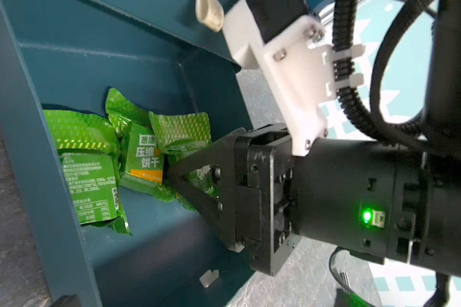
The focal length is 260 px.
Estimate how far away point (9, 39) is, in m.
0.116
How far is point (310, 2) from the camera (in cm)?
13.3
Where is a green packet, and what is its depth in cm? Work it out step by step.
Pixel: (83, 133)
Endpoints: (75, 112), (114, 230)
Span in pixels = sqrt((114 - 75)**2 + (230 - 112)**2) = 124 px
Real span ~ 8.0 cm
Depth = focal length * real span / span in pixels = 260 * 8.0 / 124 = 16.8 cm
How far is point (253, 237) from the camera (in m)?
0.143
